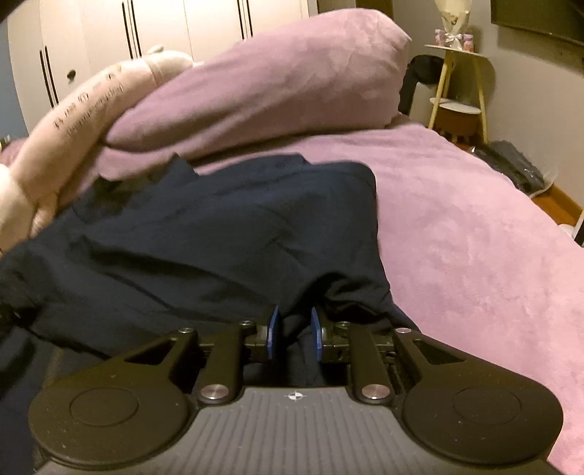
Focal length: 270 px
### Which of the point at (495,329) or the purple bedspread seen at (475,256) is the shorter distance from the camera? Answer in a sentence. Write "absent" for anything that's not in the picture.
The point at (495,329) is closer to the camera.

### The small side table or the point at (488,52), which one's closer? Answer in a sentence. Write "absent" for anything that's not in the picture.
The nearer one is the point at (488,52).

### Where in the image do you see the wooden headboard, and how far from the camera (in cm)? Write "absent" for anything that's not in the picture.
absent

